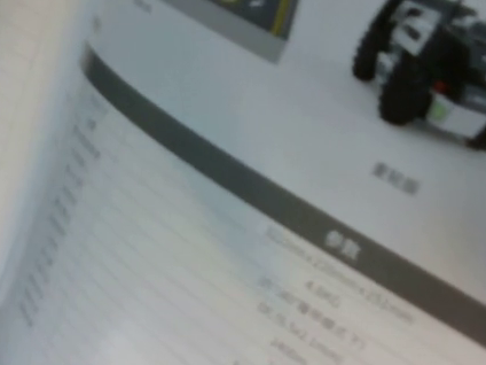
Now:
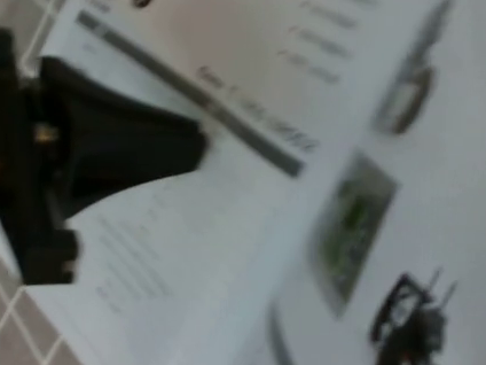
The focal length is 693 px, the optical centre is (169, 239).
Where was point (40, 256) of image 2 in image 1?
out of view
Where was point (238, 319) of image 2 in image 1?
[45, 105]
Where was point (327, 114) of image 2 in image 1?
out of view
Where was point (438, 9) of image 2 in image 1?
out of view
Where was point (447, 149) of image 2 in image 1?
out of view
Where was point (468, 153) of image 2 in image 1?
out of view
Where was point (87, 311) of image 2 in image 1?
out of view
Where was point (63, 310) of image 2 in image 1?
out of view
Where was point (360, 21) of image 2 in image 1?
out of view
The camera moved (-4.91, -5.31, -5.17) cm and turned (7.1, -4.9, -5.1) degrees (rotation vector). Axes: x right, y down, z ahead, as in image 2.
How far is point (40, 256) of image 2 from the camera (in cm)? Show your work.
Match in image 1: out of view, so can't triangulate
Depth by eye ≈ 23.2 cm
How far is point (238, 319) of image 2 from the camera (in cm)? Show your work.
Match in image 1: (45, 105)
Lens distortion: small
Corrected for the turn = (45, 105) rotated by (-7.1, 4.9, 5.1) degrees = (115, 186)
Parallax in y = 186 − 319 = -133 px
Pixels from centre = 186 − 239 = -53 px
Depth = (focal length × move down − pixels from centre × move ahead) ÷ parallax = (693 × (-5.31) − (-53) × (-5.17)) ÷ (-133) = (-3679.83 − 274.01) ÷ (-133) = -3953.84 ÷ (-133) = 29.7 cm
